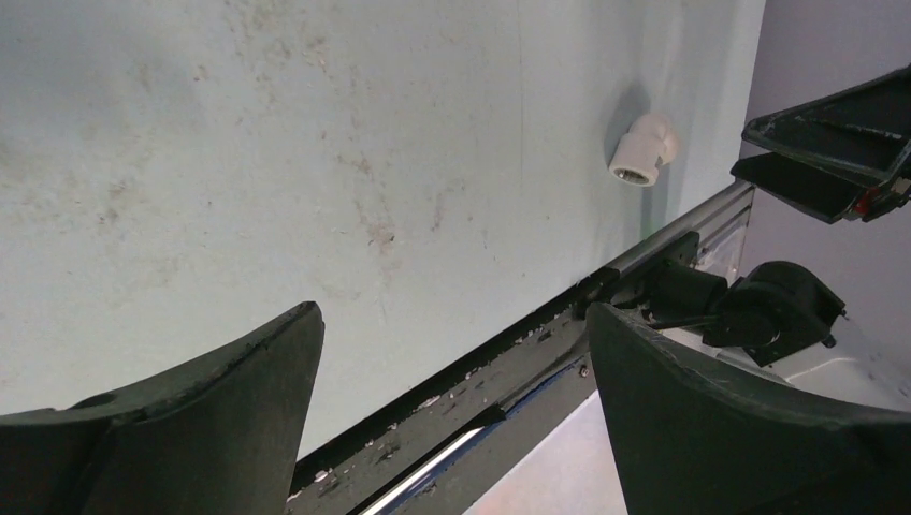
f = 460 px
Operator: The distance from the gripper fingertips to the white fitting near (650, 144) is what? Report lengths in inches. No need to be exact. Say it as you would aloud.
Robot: Eleven inches.
